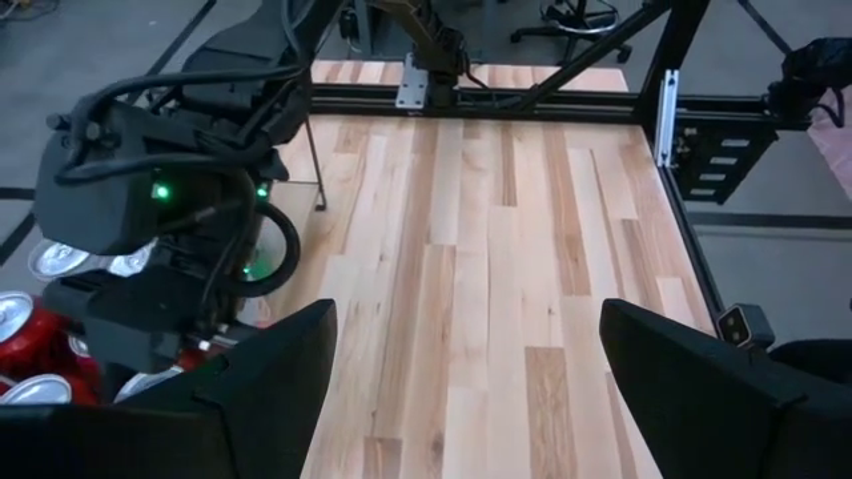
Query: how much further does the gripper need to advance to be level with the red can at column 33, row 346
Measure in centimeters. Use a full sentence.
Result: For the fingertips to be even with the red can at column 33, row 346, the arm must advance 19.8 centimeters.
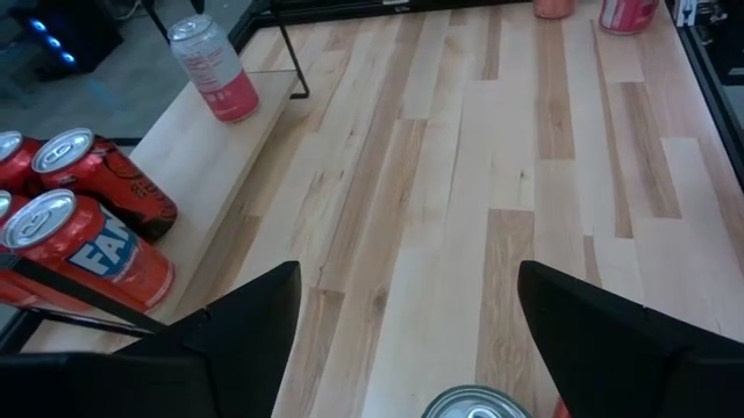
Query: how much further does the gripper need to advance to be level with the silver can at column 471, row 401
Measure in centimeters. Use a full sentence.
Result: For the fingertips to be even with the silver can at column 471, row 401, the arm must advance 4.9 centimeters.
